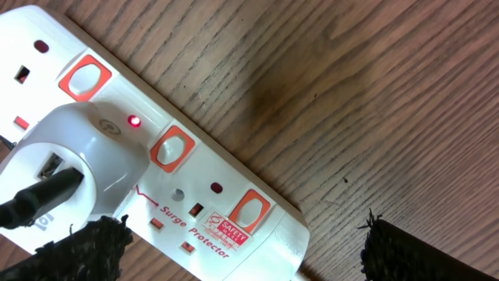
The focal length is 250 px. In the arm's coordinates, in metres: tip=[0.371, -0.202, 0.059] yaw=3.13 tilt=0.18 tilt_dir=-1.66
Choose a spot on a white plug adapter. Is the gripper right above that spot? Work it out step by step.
White plug adapter: at (75, 140)
Spot straight below the gripper: (246, 181)
Offset right in the picture ≈ -0.066 m
Offset up in the picture ≈ 0.033 m
Picture right, in the arm's axes = (cos(yaw), sin(yaw)) = (cos(3.13), sin(3.13)) = (-1.000, 0.012)
Picture up, in the arm's axes = (-sin(yaw), cos(yaw)) = (-0.012, -1.000)
Move = offset right × picture right + offset up × picture up = -0.066 × (-1.000, 0.012) + 0.033 × (-0.012, -1.000) = (0.066, -0.034) m
Target = tip + move = (0.371, -0.202) + (0.066, -0.034) = (0.437, -0.236) m
Length of the move = √(0.066² + (-0.034)²) = 0.074 m
Lined up (within 0.02 m)? 0.074 ≥ 0.02, so no
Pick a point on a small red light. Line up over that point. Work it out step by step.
Small red light: at (134, 120)
Spot straight below the gripper: (246, 181)
Offset right in the picture ≈ -0.057 m
Offset up in the picture ≈ 0.034 m
Picture right, in the arm's axes = (cos(yaw), sin(yaw)) = (cos(3.13), sin(3.13)) = (-1.000, 0.012)
Picture up, in the arm's axes = (-sin(yaw), cos(yaw)) = (-0.012, -1.000)
Move = offset right × picture right + offset up × picture up = -0.057 × (-1.000, 0.012) + 0.034 × (-0.012, -1.000) = (0.057, -0.035) m
Target = tip + move = (0.371, -0.202) + (0.057, -0.035) = (0.428, -0.237) m
Length of the move = √(0.057² + (-0.035)²) = 0.067 m
Lined up before moving (within 0.02 m)? 0.067 ≥ 0.02, so no
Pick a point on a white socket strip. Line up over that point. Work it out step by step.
White socket strip: at (205, 211)
Spot straight below the gripper: (246, 181)
Offset right in the picture ≈ -0.023 m
Offset up in the picture ≈ -0.015 m
Picture right, in the arm's axes = (cos(yaw), sin(yaw)) = (cos(3.13), sin(3.13)) = (-1.000, 0.012)
Picture up, in the arm's axes = (-sin(yaw), cos(yaw)) = (-0.012, -1.000)
Move = offset right × picture right + offset up × picture up = -0.023 × (-1.000, 0.012) + (-0.015) × (-0.012, -1.000) = (0.023, 0.015) m
Target = tip + move = (0.371, -0.202) + (0.023, 0.015) = (0.394, -0.187) m
Length of the move = √(0.023² + 0.015²) = 0.027 m
Lined up before moving (within 0.02 m)? 0.027 ≥ 0.02, so no
